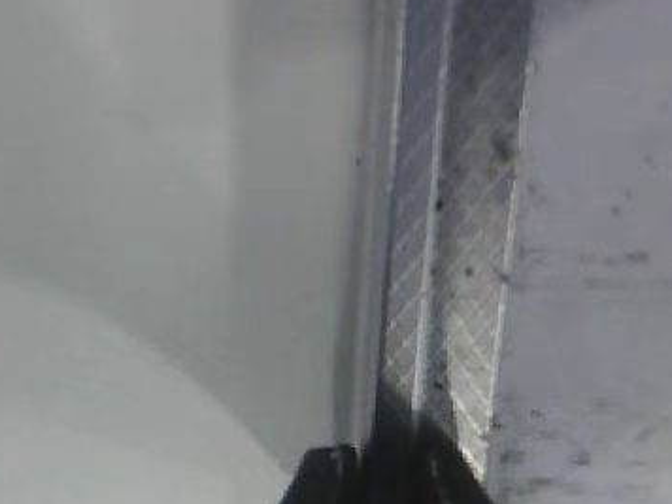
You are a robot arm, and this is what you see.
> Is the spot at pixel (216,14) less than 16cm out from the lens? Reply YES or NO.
YES
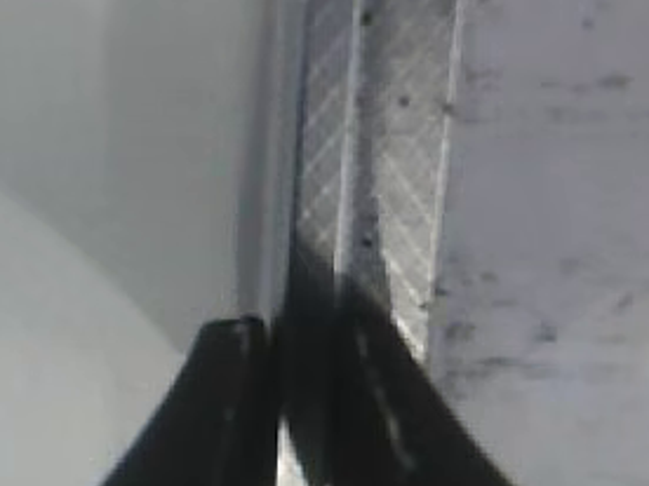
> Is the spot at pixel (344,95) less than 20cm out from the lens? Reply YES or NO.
YES
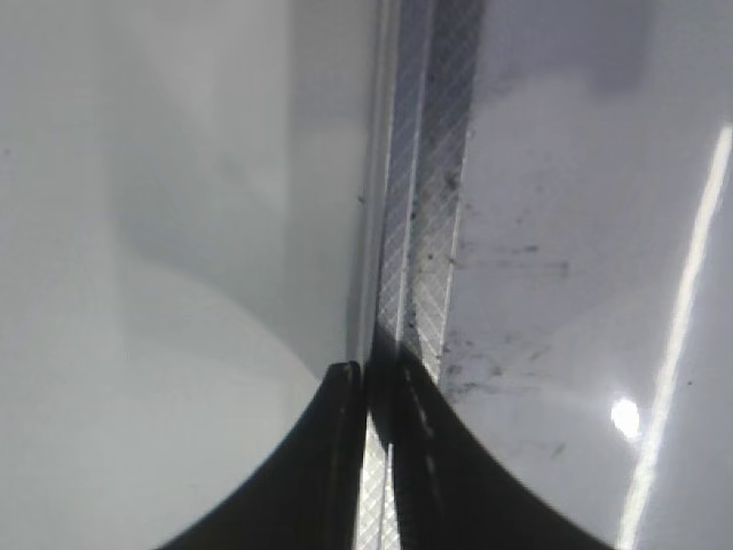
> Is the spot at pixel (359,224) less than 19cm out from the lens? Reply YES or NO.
YES
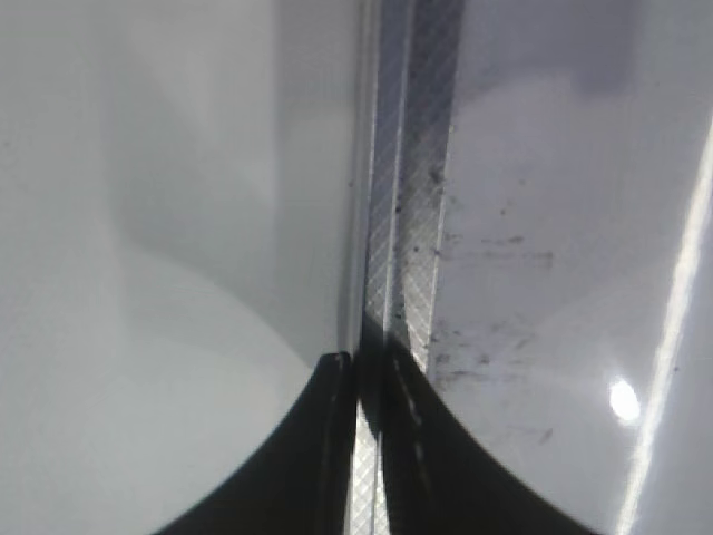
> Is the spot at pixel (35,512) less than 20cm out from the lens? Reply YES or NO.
YES
